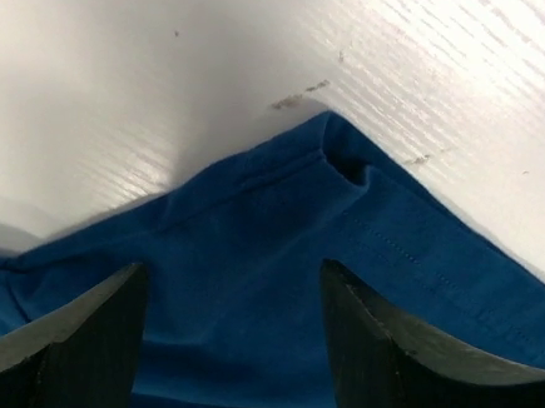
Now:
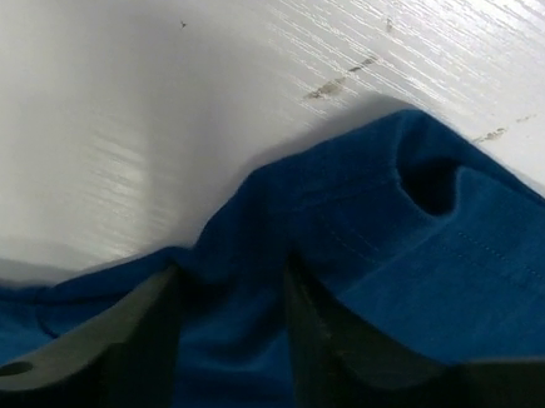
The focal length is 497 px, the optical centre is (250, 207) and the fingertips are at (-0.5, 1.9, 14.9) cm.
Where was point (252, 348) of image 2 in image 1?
[196, 321]
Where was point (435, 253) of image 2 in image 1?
[357, 250]
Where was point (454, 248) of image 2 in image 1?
[373, 248]
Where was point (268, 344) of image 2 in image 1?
[212, 318]
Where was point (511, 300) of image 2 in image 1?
[424, 303]
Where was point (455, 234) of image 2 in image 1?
[374, 235]
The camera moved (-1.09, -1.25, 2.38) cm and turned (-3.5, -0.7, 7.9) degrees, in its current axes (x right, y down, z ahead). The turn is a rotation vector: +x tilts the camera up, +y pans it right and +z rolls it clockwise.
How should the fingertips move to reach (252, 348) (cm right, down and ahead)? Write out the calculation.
Same point in image 1: (196, 321)
Lens distortion: small
With the camera's turn undone = (196, 321) rotated by (3.5, 0.7, -7.9) degrees = (217, 295)
Shift in y = 295 - 348 = -53 px
Pixels from centre = 295 - 207 = 88 px
Depth = (focal length * move down - pixels from centre * move ahead) / shift = (497 * (-1.25) - 88 * 2.38) / (-53) = (-621.25 - 209.44) / (-53) = -830.69 / (-53) = 15.7 cm
Right of the camera = (x - centre x) * depth / focal length = (252 - 250) * 15.7 / 497 = 0.1 cm
Down from the camera = (y - centre y) * depth / focal length = (348 - 207) * 15.7 / 497 = 4.5 cm
Offset = (right, down, depth) - fingertips = (0.1, 4.5, 15.7) - (-0.5, 1.9, 14.9) = (0.6, 2.6, 0.8) cm
If I closed now, would that point be between the fingertips? no
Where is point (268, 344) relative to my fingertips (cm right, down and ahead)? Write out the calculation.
Same point in image 1: (212, 318)
Lens distortion: small
With the camera's turn undone = (212, 318) rotated by (3.5, 0.7, -7.9) degrees = (232, 290)
Shift in y = 290 - 344 = -54 px
Pixels from centre = 290 - 207 = 83 px
Depth = (focal length * move down - pixels from centre * move ahead) / shift = (497 * (-1.25) - 83 * 2.38) / (-54) = (-621.25 - 197.54) / (-54) = -818.79 / (-54) = 15.2 cm
Right of the camera = (x - centre x) * depth / focal length = (268 - 250) * 15.2 / 497 = 0.6 cm
Down from the camera = (y - centre y) * depth / focal length = (344 - 207) * 15.2 / 497 = 4.2 cm
Offset = (right, down, depth) - fingertips = (0.6, 4.2, 15.2) - (-0.5, 1.9, 14.9) = (1.1, 2.3, 0.3) cm
If I closed now, would that point be between the fingertips? maybe
